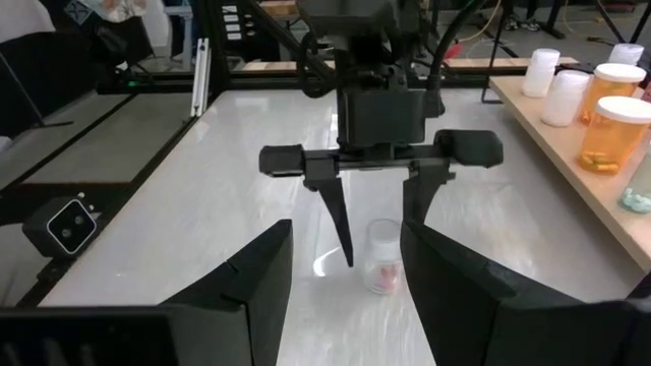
To line up with the cylindrical bottle at (564, 100), should the gripper head left or head right? Answer: Right.
Is the orange bottle at (617, 77) situated to the left of the gripper? (yes/no) Answer: No.
Can you tell me whether moving the gripper 5 inches forward would bring its fingertips beyond the orange bottle at (617, 77)? (yes/no) Answer: No.
